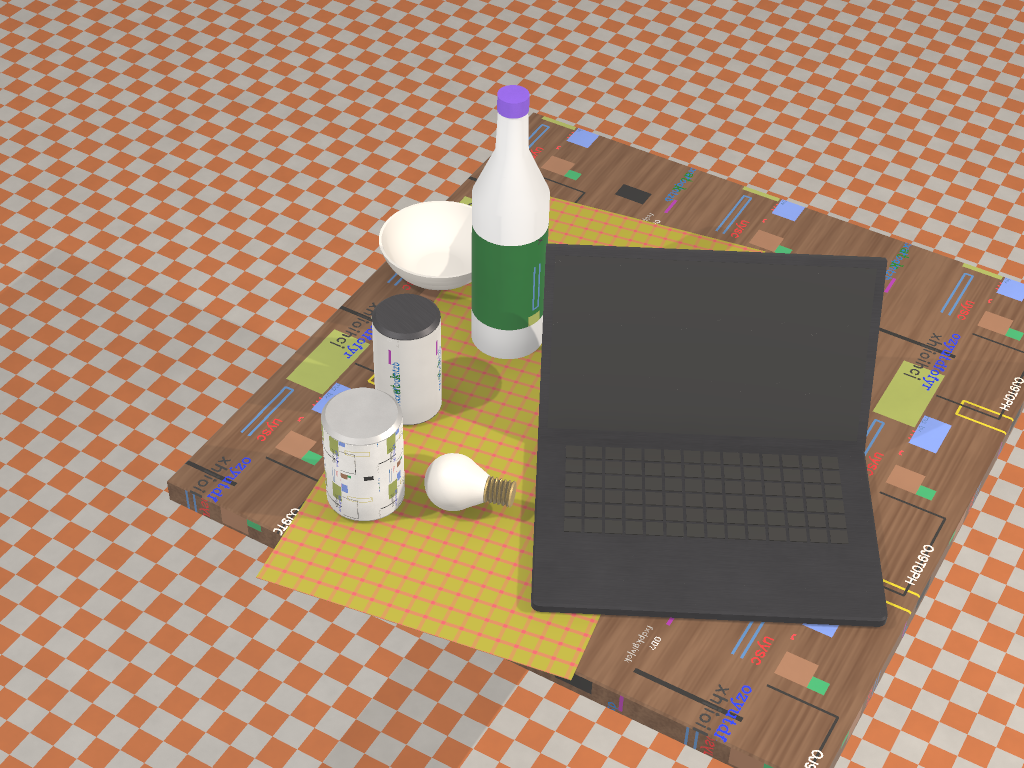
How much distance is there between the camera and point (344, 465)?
1.618 m

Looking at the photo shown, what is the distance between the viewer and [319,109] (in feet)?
10.550

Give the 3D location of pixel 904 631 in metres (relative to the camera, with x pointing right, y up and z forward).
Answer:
(0.355, -0.224, 1.614)

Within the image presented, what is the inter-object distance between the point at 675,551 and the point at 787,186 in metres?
1.559

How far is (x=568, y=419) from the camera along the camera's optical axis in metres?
1.732

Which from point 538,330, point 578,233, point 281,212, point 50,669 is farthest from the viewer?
point 281,212

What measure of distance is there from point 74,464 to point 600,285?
45.63 inches

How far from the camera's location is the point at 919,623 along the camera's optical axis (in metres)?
2.388

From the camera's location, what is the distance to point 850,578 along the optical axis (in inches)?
63.66

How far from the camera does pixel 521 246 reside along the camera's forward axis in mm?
1735

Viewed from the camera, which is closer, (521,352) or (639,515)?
(639,515)

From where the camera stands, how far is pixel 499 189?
1.701 meters

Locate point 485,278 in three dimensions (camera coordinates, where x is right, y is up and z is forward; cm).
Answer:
(-2.6, 10.5, 177.2)

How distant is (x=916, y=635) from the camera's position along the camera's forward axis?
237.3 centimetres

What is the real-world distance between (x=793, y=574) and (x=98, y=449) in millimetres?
1298

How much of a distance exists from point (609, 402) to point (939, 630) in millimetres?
869
